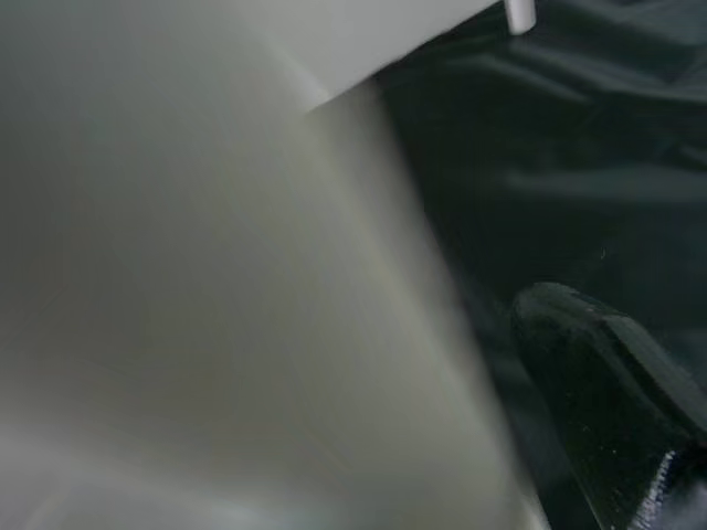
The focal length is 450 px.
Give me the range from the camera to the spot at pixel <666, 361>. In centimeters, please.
It's about 7.1cm away.

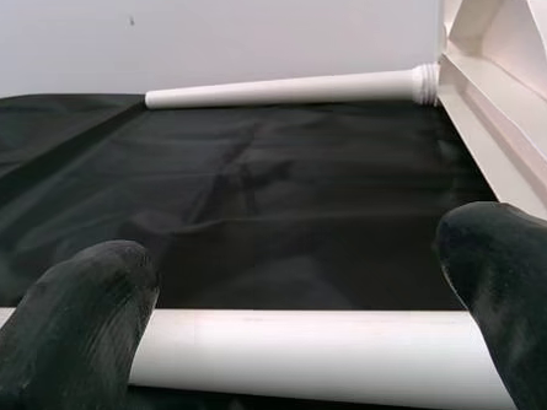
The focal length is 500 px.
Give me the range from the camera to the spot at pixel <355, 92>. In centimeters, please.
It's about 60.3cm away.

